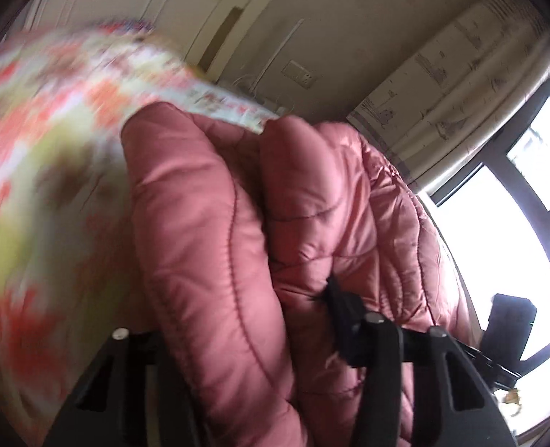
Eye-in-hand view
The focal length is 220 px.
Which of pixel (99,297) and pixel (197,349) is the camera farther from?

pixel (99,297)

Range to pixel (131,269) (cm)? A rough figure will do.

around 14cm

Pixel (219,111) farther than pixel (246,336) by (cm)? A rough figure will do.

around 29cm

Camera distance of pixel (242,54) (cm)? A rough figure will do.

around 85cm

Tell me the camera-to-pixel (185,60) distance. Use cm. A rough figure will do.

around 80cm

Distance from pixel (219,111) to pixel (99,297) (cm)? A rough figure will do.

around 36cm

